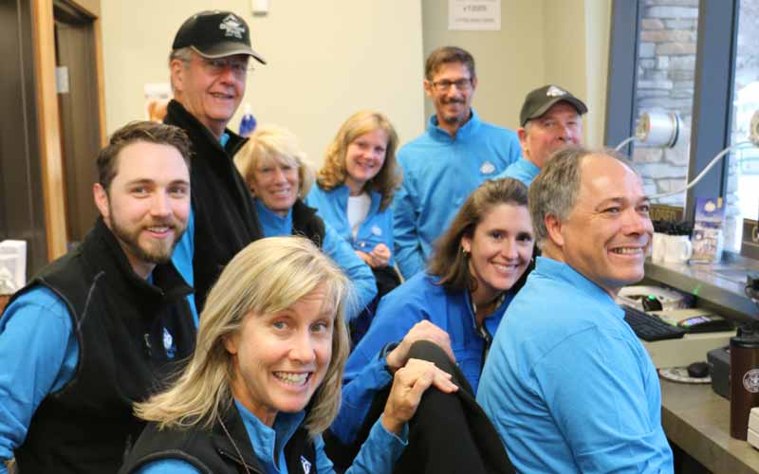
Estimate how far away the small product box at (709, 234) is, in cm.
303.5
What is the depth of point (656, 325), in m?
2.402
